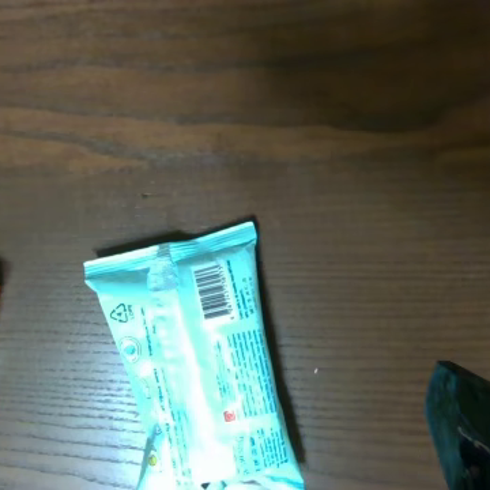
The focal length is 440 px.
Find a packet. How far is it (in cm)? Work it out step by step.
Location: (174, 287)
Opposite edges: (131, 382), (269, 356)
Span in the image = √((269 - 131)² + (382 - 356)²) = 140 px
Real span ≈ 6.6 cm
Depth = focal length · real span / span in the image = 440 · 6.6 / 140 = 20.7 cm
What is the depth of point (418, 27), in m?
0.202
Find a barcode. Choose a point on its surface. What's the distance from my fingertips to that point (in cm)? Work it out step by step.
Where the fingertips would meet: at (195, 405), depth ≈ 9.5 cm
Barcode: at (210, 278), depth ≈ 20.7 cm
Ahead = object depth - fingertip depth = 20.7 - 9.5 = 11.2 cm
Right of the fingertips ≈ 0.7 cm
Down from the fingertips ≈ -1.9 cm
Distance = √(ahead² + right² + down²) = √(11.2² + 0.7² + (-1.9)²) = 11.4 cm
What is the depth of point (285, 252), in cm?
21.8
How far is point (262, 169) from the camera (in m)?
0.216
